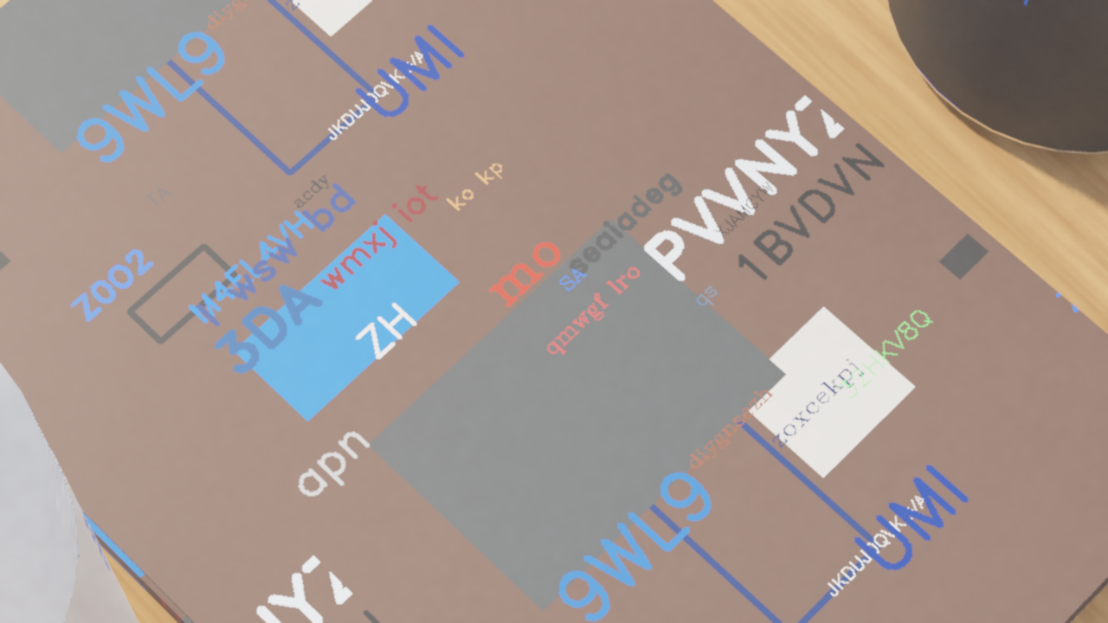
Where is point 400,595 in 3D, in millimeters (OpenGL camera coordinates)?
(-27, -50, -503)

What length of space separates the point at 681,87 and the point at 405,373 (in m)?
0.077

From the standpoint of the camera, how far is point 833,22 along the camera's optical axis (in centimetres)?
55.7

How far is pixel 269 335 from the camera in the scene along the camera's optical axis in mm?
523

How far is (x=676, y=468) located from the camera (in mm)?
512

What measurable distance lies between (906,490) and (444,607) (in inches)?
3.31

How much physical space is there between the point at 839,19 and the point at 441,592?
0.460 feet

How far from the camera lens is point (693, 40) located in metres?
0.545

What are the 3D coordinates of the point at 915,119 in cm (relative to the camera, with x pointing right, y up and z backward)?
(6.9, 3.6, -54.8)

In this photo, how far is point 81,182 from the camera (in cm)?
53.5

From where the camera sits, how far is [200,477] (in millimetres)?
512

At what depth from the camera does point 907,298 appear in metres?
0.524

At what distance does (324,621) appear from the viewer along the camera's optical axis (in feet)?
1.645

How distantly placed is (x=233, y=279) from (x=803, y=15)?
123 mm

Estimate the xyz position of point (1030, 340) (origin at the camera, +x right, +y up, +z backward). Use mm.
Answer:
(86, -5, -520)

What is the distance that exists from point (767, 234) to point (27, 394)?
138mm

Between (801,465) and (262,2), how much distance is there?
0.137m

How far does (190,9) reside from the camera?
549 mm
